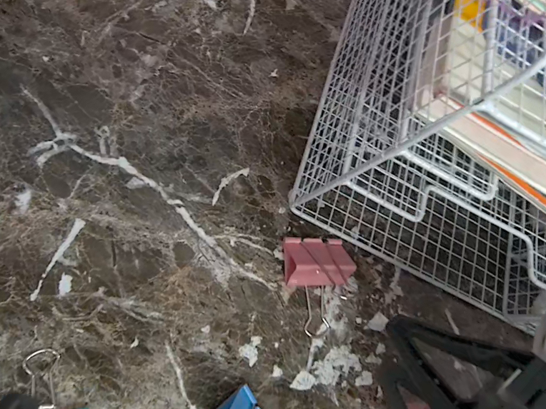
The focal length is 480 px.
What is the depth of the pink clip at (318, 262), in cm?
37.0
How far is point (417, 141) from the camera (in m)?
0.245
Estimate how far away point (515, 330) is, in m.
0.423
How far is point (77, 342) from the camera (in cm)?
30.6
